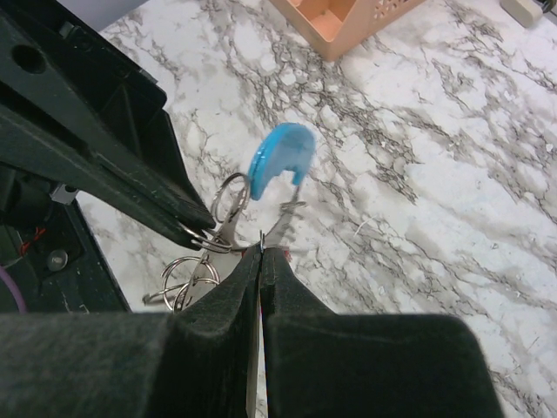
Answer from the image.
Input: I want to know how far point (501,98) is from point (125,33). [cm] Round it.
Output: About 59 cm.
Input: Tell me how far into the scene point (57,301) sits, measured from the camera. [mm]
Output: About 455 mm.
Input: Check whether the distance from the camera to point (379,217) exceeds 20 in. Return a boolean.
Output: False
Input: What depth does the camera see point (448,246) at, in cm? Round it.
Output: About 41 cm.
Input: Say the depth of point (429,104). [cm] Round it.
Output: About 47 cm.
